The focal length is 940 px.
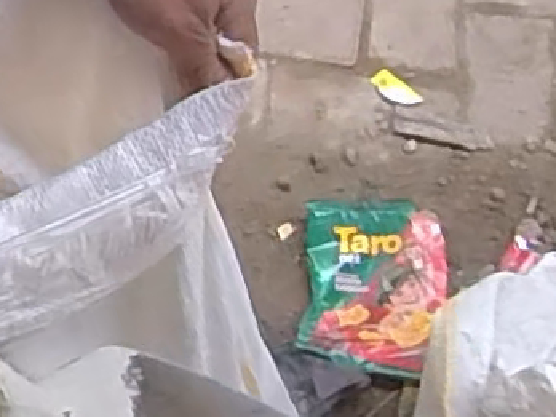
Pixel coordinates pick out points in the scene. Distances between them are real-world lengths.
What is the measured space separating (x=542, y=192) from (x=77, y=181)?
0.623 m

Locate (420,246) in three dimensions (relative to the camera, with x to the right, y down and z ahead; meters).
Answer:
(0.134, 0.037, 0.921)

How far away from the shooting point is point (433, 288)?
35.77 inches

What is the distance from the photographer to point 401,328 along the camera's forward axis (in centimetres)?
90.3

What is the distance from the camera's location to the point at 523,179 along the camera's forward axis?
0.979 m

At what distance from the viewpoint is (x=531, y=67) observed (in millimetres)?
1028

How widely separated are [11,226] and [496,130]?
65.8 centimetres

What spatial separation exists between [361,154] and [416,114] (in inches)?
2.78

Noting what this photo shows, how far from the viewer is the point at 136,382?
39.6 cm

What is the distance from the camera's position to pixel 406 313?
2.976 feet

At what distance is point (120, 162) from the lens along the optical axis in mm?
463

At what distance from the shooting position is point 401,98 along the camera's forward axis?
1007mm

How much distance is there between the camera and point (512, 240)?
3.115 ft

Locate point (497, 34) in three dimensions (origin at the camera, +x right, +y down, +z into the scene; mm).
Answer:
(235, -190, 1056)

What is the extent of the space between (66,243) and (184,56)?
109 mm

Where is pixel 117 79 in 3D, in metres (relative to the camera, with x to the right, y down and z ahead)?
(-0.095, -0.076, 0.541)

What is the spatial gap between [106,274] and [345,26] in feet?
2.146

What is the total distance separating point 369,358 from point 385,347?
0.064ft
